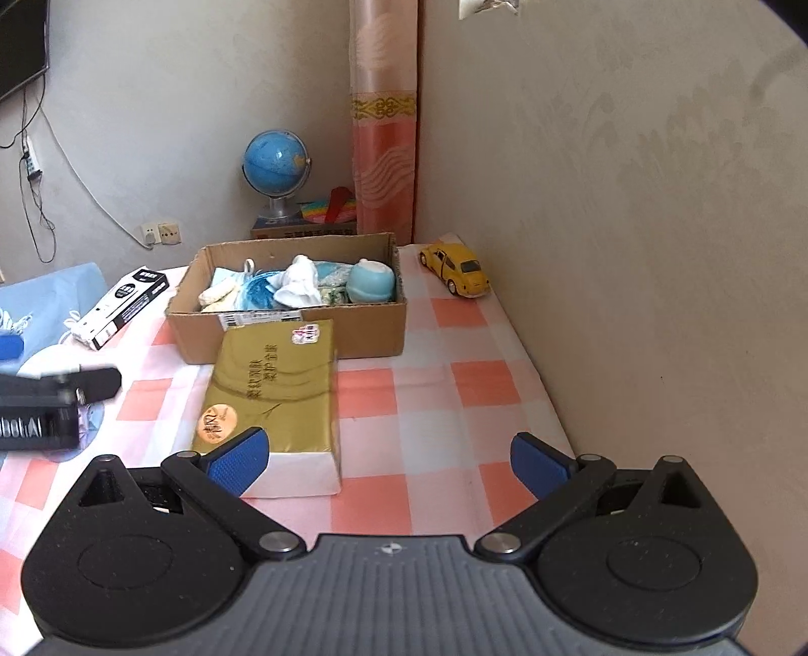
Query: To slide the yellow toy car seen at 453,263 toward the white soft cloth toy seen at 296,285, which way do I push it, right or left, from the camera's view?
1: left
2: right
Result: 1
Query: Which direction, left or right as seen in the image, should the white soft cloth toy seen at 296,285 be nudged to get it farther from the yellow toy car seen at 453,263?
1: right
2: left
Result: 2
